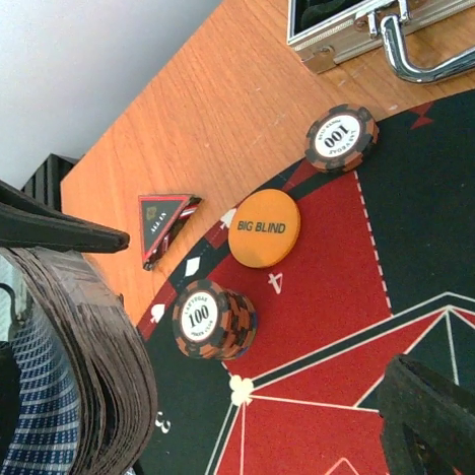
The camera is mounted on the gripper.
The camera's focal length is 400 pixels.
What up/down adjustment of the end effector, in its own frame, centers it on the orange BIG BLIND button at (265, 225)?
3.4 cm down
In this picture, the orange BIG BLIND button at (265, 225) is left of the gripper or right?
Right
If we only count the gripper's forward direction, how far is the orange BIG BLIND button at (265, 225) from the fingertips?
14.0 cm
